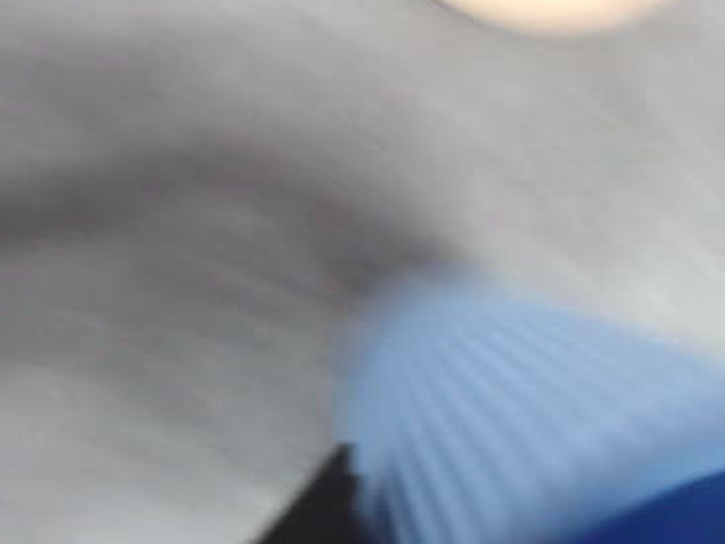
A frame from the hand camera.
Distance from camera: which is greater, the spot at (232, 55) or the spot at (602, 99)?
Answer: spot at (602, 99)
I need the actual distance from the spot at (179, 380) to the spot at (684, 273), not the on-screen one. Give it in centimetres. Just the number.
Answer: 15.0
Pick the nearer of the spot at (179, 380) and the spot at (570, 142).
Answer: spot at (179, 380)
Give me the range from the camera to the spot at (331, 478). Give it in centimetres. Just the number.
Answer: 11.2
